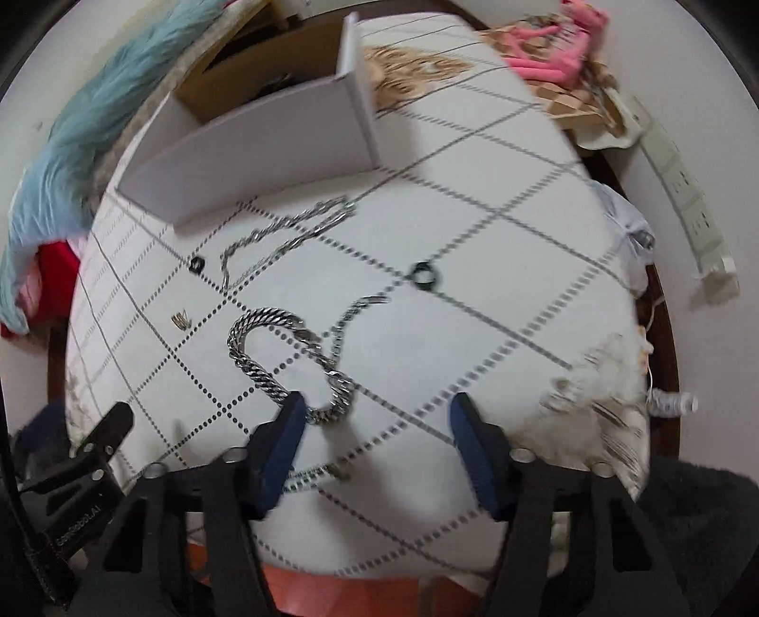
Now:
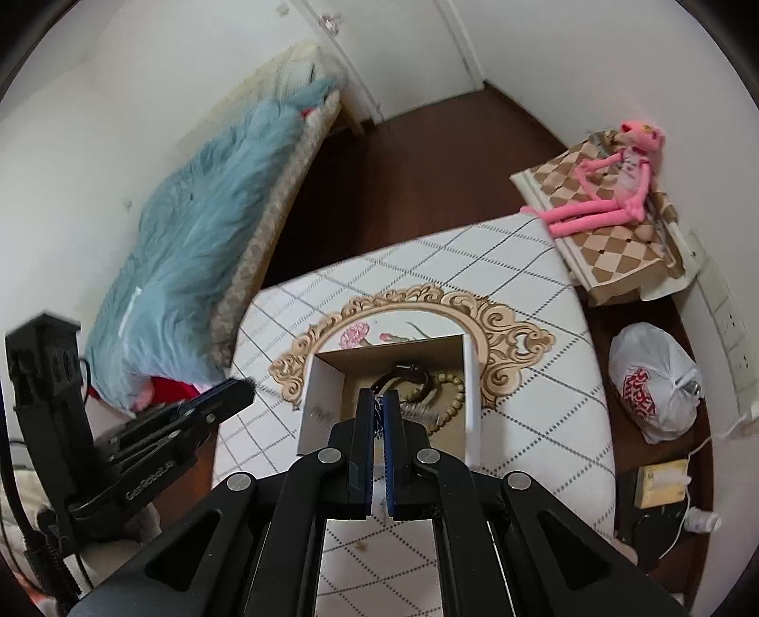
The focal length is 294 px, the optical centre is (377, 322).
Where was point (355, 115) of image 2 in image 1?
[282, 11]
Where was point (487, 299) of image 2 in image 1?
[387, 47]
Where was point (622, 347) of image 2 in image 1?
hidden
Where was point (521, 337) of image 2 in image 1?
[427, 64]
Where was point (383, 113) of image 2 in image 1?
[312, 9]
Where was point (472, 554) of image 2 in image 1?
on the gripper
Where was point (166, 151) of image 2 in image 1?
[82, 66]
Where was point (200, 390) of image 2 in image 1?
[77, 252]
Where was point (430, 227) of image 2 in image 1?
hidden
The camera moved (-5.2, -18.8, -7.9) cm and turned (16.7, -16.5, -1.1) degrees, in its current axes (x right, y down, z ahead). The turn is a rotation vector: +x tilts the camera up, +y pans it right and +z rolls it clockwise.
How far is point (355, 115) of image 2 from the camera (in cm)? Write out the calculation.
Match in image 1: (282, 11)
Lens distortion: too large to triangulate
Estimated depth ≈ 188.3 cm
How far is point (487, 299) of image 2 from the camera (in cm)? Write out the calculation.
Match in image 1: (387, 47)
Lens distortion: too large to triangulate
Estimated depth ≈ 34.1 cm
